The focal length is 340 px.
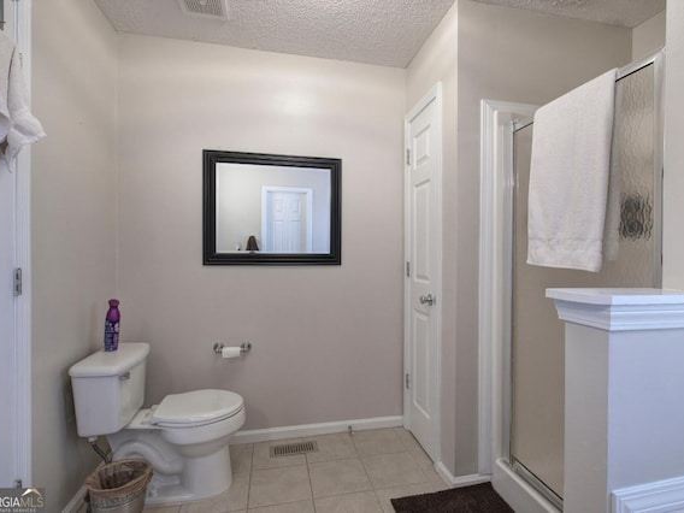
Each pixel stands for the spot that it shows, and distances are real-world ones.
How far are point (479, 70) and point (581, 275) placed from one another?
110 centimetres

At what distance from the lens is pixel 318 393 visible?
2285 mm

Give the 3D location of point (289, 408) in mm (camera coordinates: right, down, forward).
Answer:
(-336, 993, 2250)

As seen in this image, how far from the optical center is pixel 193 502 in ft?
5.49

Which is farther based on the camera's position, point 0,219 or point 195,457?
point 195,457

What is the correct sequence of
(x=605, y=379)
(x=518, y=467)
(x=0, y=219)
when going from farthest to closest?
(x=518, y=467), (x=0, y=219), (x=605, y=379)

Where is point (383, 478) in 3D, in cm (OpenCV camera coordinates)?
(22, 118, 182)

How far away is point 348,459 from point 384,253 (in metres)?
1.28

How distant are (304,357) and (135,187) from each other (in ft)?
4.78

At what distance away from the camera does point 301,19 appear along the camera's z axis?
6.19 ft

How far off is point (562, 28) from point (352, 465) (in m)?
2.68

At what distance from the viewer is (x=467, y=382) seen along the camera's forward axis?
5.65 ft

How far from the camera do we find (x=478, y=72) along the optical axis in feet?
5.56

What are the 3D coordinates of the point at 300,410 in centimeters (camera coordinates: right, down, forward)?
(-27, 101, 226)

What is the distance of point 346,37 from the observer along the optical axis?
2034mm

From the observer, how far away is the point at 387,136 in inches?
92.2

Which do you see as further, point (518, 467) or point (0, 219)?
point (518, 467)

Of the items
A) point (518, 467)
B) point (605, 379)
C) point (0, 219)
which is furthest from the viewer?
point (518, 467)

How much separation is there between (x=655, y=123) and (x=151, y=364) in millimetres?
2629

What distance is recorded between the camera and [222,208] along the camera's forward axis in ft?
7.08

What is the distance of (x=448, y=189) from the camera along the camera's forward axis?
1.78 m

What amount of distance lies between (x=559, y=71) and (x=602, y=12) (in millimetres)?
391

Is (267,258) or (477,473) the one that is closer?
(477,473)
